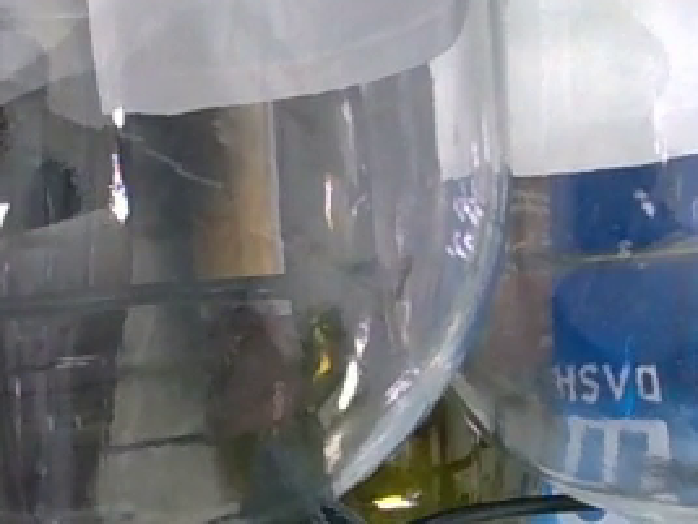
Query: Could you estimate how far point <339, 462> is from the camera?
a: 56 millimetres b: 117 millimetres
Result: b
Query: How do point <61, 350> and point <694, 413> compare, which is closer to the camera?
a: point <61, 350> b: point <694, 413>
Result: a
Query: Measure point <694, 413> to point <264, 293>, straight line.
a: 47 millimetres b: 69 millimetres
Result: b
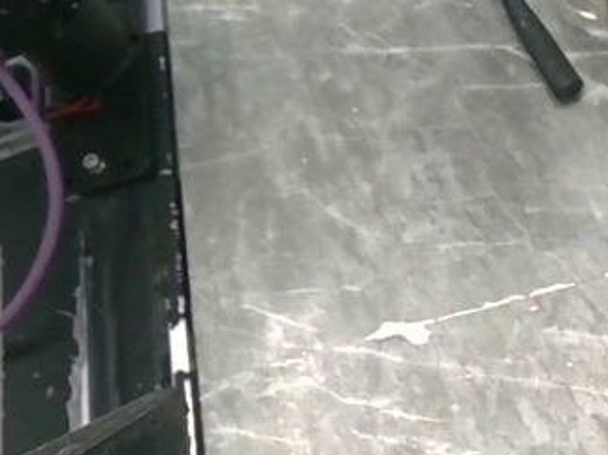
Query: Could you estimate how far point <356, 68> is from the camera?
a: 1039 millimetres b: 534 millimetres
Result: b
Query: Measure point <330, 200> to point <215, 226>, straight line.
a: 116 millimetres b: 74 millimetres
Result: b
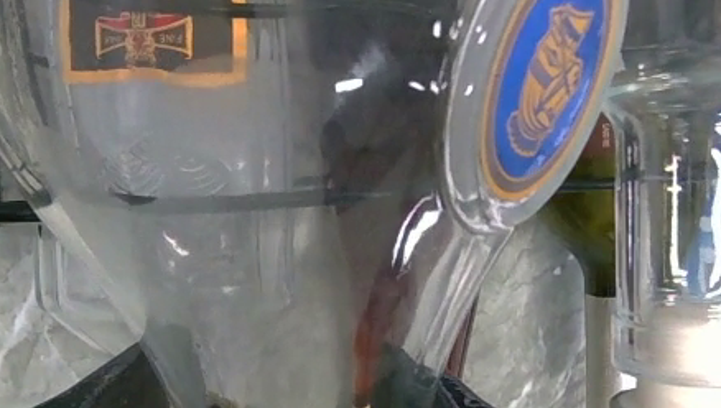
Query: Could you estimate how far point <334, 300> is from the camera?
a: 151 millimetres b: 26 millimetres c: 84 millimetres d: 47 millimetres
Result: c
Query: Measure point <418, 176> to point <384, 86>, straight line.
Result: 11 millimetres
